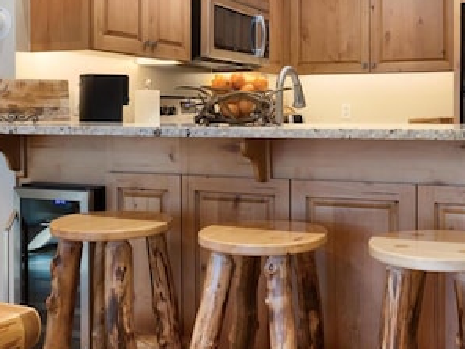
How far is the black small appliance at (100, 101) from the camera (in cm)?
260.4
